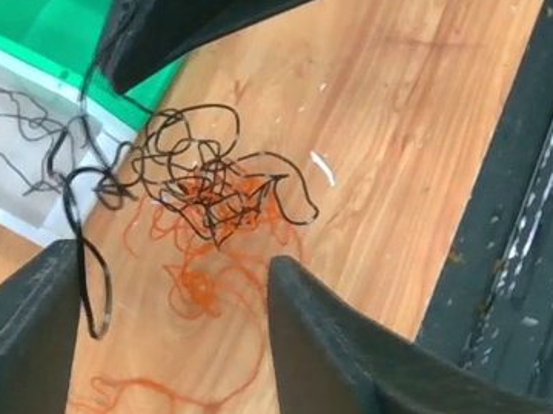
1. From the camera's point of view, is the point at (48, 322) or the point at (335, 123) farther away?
the point at (335, 123)
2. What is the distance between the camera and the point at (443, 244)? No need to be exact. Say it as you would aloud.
fifty-two centimetres
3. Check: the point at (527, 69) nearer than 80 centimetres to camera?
yes
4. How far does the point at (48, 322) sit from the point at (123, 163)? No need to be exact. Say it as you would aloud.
forty-seven centimetres
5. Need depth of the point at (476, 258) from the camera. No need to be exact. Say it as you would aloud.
fifty-two centimetres
